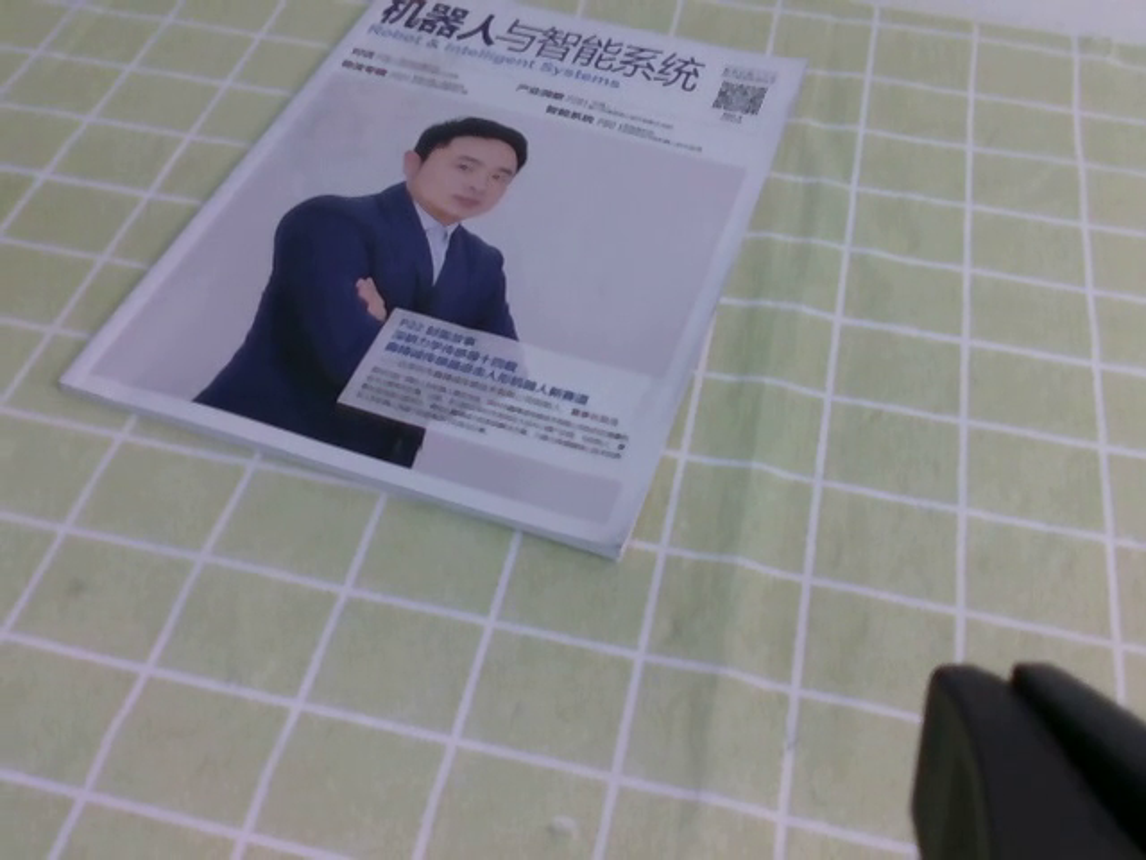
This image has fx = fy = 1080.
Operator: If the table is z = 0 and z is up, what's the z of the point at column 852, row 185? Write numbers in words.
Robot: zero centimetres
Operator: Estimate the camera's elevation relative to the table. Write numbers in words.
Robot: thirty-one centimetres
